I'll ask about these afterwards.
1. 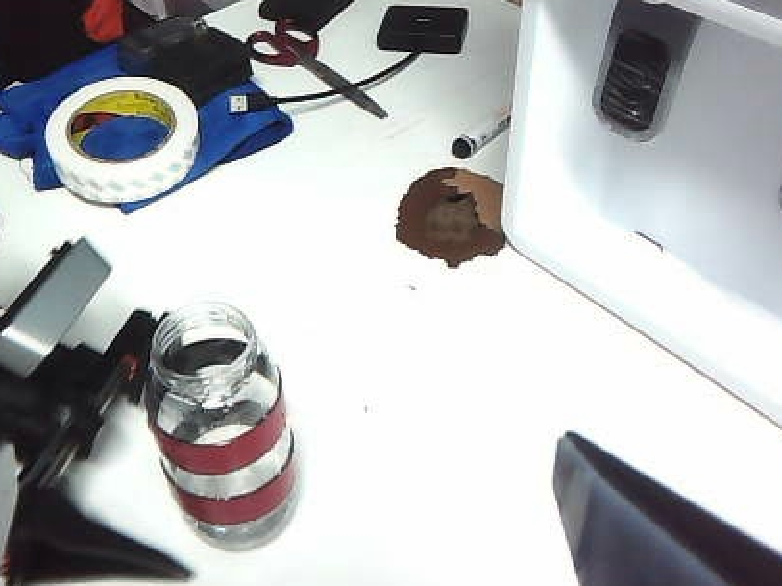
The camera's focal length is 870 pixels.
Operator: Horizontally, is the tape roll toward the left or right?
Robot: Left.
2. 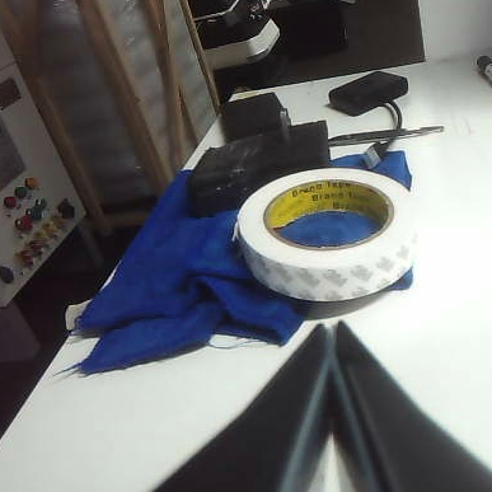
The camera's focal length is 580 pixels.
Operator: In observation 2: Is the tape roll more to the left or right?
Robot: Right.
